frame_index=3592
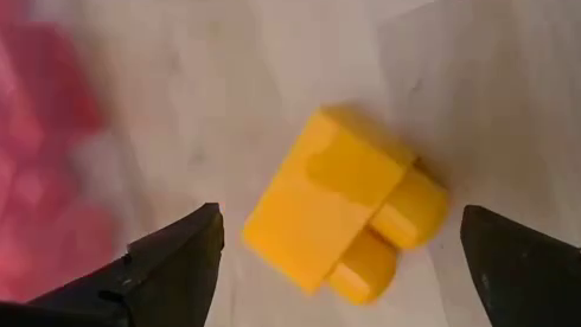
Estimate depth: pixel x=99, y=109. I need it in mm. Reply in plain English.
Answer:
From where the picture was taken, pixel x=99, y=109 is about 218 millimeters away.
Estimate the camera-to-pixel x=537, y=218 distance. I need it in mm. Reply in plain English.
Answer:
Relative to the camera, pixel x=537, y=218 sits at a depth of 132 millimeters.
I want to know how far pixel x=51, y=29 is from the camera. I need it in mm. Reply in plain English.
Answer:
The depth of pixel x=51, y=29 is 207 millimeters.
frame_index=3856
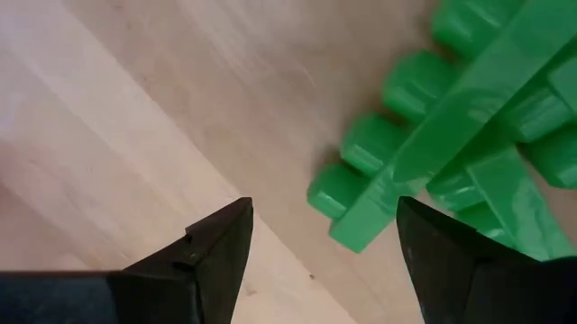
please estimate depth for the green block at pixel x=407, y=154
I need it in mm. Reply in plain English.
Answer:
The camera sees the green block at pixel x=407, y=154 at a depth of 114 millimeters.
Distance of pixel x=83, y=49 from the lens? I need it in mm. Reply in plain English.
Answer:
The depth of pixel x=83, y=49 is 151 millimeters.
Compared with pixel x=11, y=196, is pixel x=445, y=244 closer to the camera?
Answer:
yes
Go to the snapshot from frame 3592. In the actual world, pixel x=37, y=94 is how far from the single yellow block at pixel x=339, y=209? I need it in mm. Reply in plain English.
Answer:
The estimated distance from the single yellow block at pixel x=339, y=209 to pixel x=37, y=94 is 160 millimeters.
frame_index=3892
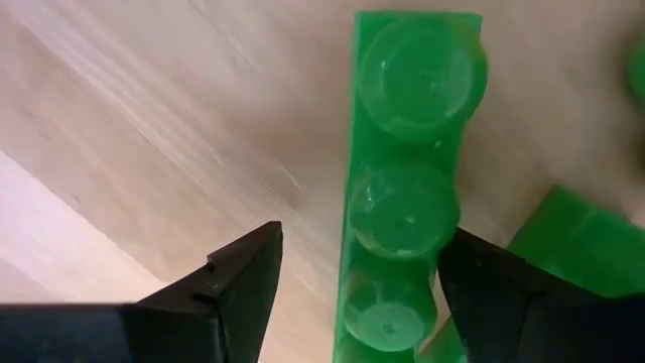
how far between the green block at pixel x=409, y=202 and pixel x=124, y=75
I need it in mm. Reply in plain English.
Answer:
The distance from the green block at pixel x=409, y=202 to pixel x=124, y=75 is 102 millimeters.
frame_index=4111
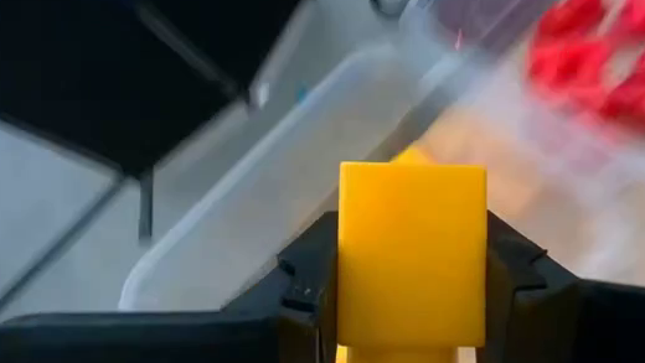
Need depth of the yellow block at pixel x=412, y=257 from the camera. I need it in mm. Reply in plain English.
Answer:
The yellow block at pixel x=412, y=257 is at a depth of 85 millimeters.
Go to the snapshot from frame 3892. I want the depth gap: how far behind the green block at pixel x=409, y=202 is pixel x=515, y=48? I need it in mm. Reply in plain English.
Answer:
The range offset of pixel x=515, y=48 beyond the green block at pixel x=409, y=202 is 23 millimeters.
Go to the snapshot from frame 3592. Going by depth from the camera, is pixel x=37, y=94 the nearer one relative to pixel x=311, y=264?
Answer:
no
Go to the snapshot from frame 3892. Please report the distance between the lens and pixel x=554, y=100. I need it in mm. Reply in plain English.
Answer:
The distance from the camera to pixel x=554, y=100 is 97 millimeters.
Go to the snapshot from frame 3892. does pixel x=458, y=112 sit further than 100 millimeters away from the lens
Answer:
no
